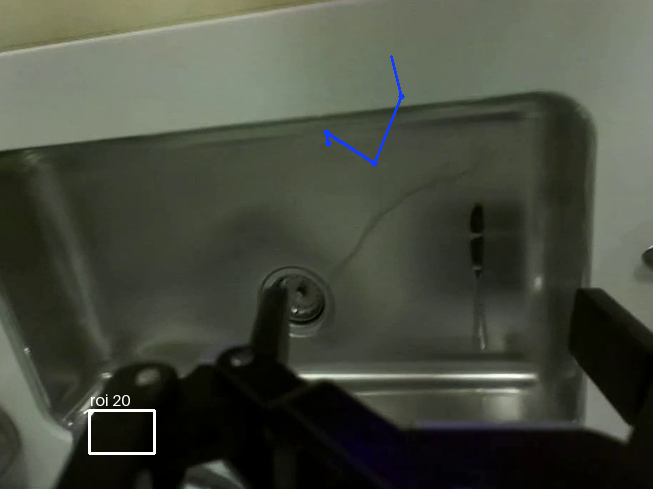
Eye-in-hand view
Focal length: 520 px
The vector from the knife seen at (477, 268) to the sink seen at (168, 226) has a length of 441 mm.
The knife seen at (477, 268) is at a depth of 704 mm.
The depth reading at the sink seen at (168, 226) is 763 mm.
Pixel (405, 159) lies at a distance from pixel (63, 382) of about 598 mm.
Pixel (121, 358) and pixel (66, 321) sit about 111 mm from each other.
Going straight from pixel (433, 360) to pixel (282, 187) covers 333 mm.
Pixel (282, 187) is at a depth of 711 mm.
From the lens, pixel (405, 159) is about 667 mm away.
